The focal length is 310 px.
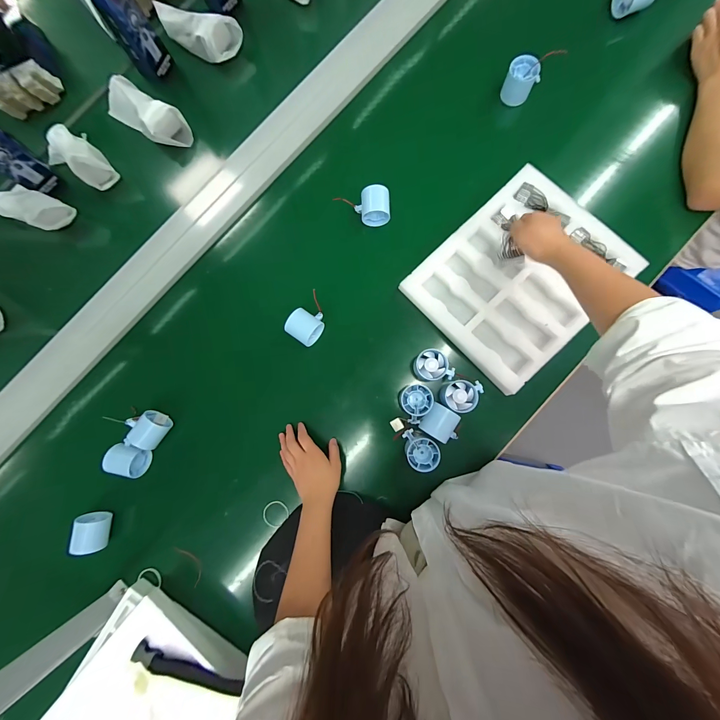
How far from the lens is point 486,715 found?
17.0 centimetres

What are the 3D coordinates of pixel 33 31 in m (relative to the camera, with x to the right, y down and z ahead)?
(-0.799, -0.804, 0.752)

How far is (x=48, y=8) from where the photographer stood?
83.8 centimetres

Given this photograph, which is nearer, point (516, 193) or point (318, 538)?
point (318, 538)

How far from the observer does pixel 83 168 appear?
2.129 feet

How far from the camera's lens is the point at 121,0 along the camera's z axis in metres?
0.59

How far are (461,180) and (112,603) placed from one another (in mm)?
2027

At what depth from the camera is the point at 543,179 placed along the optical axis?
22.21 inches

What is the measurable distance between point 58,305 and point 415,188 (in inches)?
66.35

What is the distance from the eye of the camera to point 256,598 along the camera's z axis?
0.53 meters

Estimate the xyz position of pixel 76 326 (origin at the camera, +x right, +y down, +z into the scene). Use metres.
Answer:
(-0.567, -0.066, 0.615)

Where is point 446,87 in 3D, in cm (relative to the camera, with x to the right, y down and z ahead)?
(41.6, -131.7, 148.6)

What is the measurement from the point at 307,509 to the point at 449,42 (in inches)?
75.92

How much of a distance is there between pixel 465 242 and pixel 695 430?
44.3cm

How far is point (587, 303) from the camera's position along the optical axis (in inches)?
15.38

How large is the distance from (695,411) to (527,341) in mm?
327

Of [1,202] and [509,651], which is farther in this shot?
[1,202]

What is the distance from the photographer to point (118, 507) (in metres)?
0.58

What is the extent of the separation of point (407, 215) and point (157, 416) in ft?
5.40

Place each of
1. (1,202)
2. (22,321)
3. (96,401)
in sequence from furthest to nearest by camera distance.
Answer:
(96,401)
(22,321)
(1,202)

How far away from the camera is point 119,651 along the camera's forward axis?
48.6 centimetres

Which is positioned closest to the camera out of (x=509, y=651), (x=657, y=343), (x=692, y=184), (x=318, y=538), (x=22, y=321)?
(x=509, y=651)

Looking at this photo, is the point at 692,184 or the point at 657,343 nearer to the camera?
the point at 657,343
